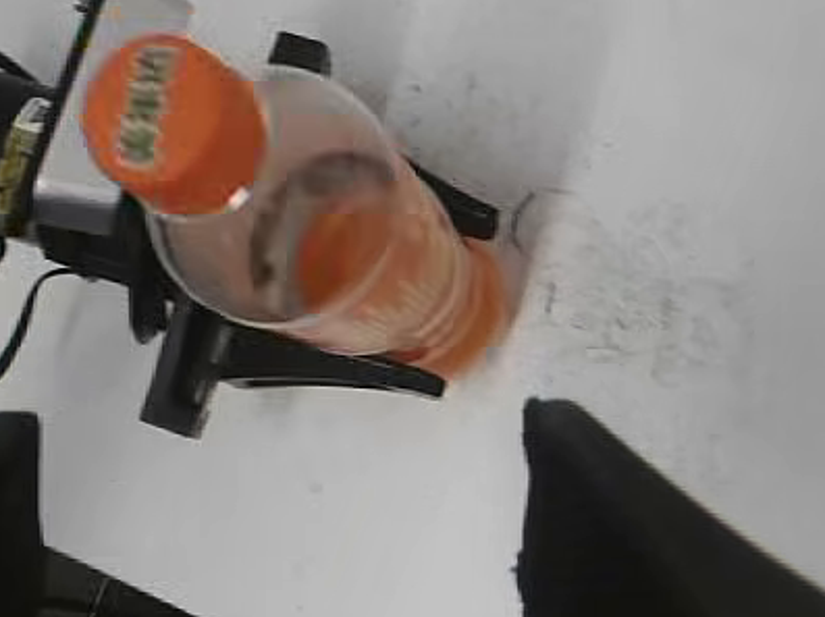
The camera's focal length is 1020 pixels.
measured fingertip distance to the bottle @ column 360, row 256	10.4 centimeters
